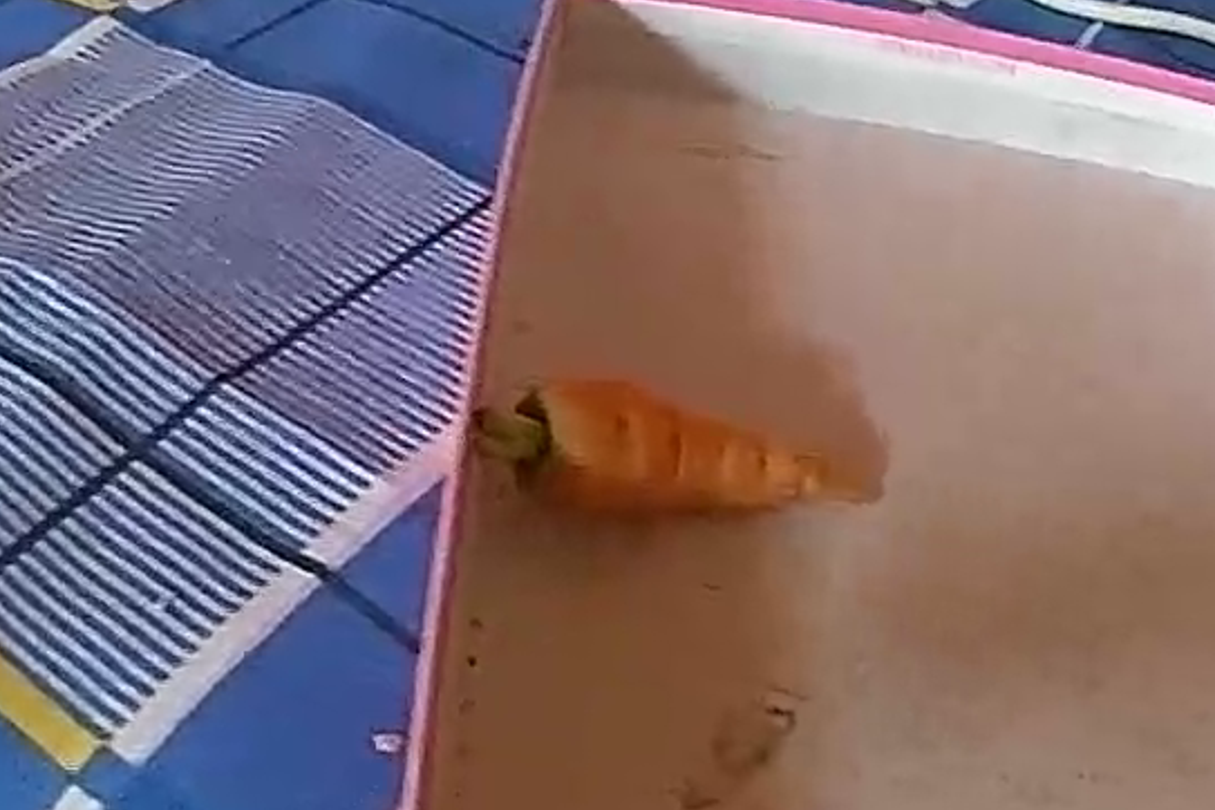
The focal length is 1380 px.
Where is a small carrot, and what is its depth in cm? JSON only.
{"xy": [603, 448], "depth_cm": 20.4}
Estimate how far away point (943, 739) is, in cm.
20.4
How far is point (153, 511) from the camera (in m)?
0.21
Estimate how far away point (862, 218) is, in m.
0.29
